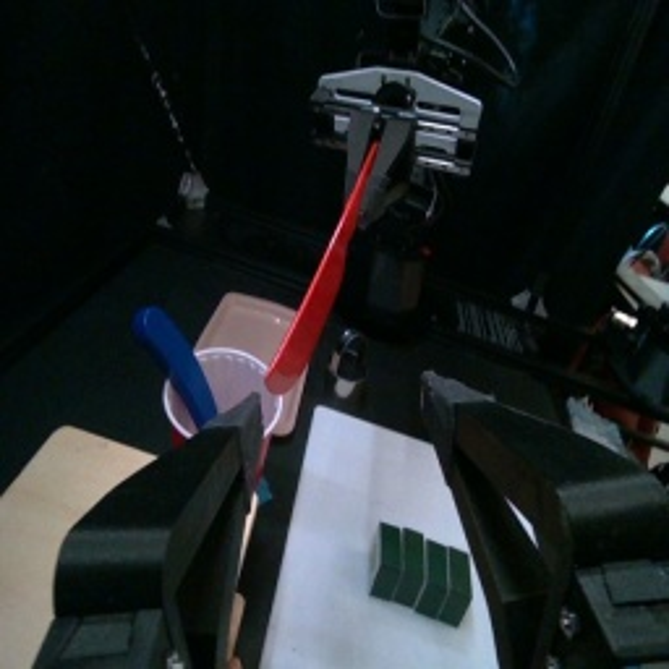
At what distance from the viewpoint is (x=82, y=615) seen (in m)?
0.060
